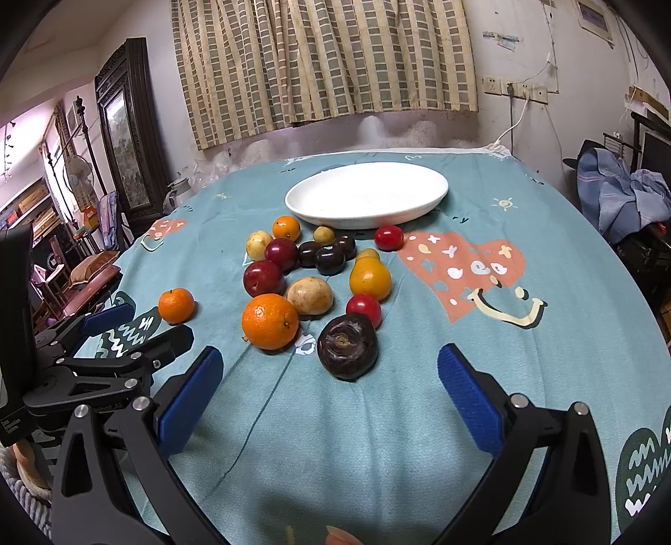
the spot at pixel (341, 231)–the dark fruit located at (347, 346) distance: 195 mm
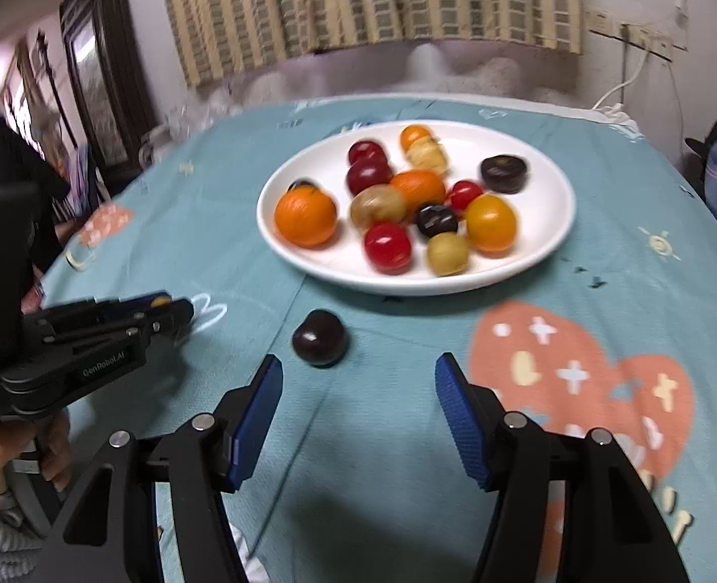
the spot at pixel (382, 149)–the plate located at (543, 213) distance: 154 mm
